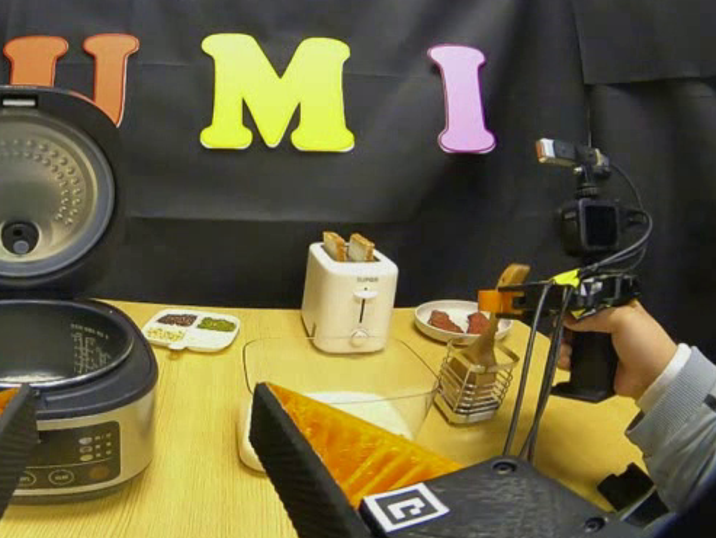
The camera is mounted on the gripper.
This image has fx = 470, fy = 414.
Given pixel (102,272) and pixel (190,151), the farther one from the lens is pixel (190,151).
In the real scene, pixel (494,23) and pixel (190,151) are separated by 84.0 centimetres, point to point.
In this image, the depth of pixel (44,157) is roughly 35.3 centimetres.
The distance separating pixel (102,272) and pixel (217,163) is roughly 54.7 centimetres.
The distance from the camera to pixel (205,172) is 92.8 centimetres.
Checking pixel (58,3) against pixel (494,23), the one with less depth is pixel (58,3).
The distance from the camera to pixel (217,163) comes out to 93.3 centimetres.
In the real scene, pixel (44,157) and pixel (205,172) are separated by 58.7 centimetres, point to point.
